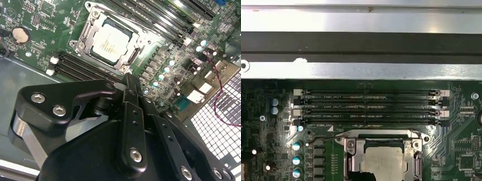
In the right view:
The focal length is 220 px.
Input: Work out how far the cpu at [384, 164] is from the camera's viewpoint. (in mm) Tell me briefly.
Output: Somewhere near 234 mm.
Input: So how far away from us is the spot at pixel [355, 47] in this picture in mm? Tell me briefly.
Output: 89 mm or so.
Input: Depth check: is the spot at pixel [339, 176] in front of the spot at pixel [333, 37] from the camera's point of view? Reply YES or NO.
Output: NO
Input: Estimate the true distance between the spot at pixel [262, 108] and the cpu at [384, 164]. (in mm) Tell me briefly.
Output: Somewhere around 145 mm.
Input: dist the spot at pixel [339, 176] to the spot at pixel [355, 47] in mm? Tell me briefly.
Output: About 188 mm apart.
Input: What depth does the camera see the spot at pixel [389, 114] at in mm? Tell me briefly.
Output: 241 mm or so.
